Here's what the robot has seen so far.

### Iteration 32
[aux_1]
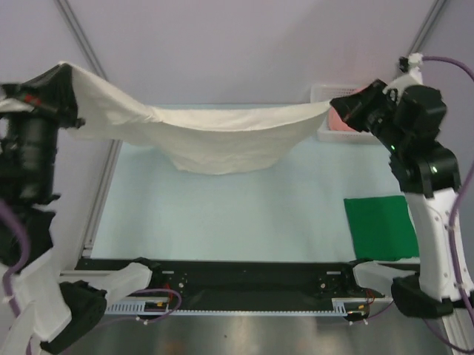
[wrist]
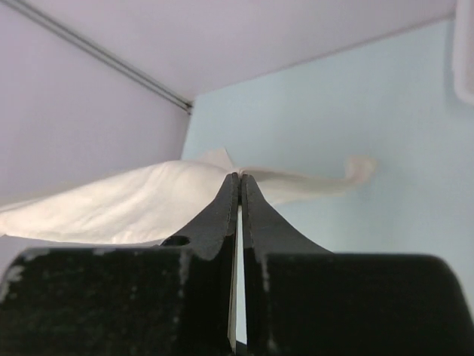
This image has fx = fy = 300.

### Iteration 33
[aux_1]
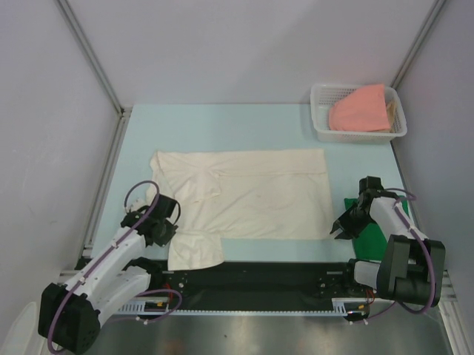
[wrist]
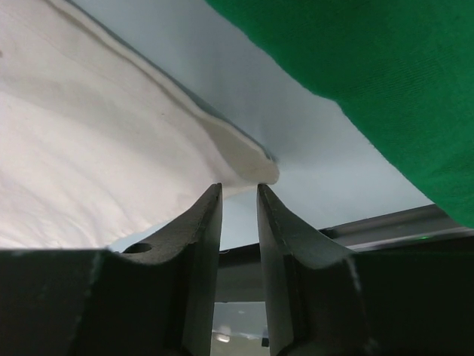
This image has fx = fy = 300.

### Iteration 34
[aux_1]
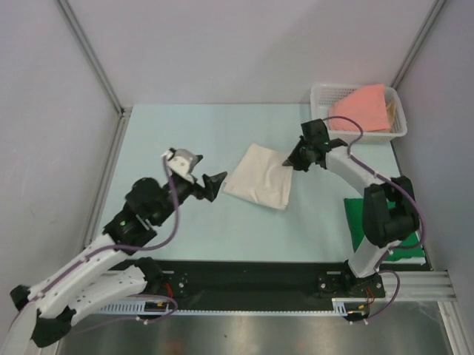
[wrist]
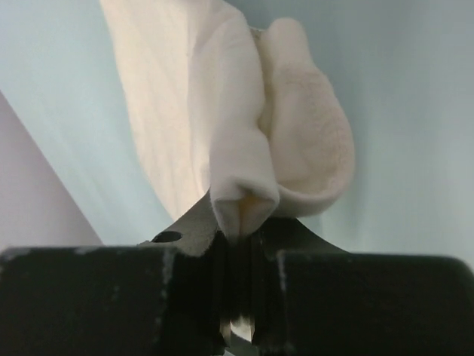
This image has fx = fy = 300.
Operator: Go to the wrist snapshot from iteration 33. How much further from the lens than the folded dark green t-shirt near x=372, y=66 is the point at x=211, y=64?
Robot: 3.2 cm
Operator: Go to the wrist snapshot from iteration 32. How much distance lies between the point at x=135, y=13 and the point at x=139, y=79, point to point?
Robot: 23.6 cm
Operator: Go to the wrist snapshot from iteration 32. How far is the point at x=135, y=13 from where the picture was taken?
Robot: 60.9 cm
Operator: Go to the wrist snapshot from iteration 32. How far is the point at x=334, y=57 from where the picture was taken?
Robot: 70.1 cm
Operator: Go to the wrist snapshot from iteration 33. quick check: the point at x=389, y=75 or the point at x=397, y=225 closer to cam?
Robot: the point at x=389, y=75
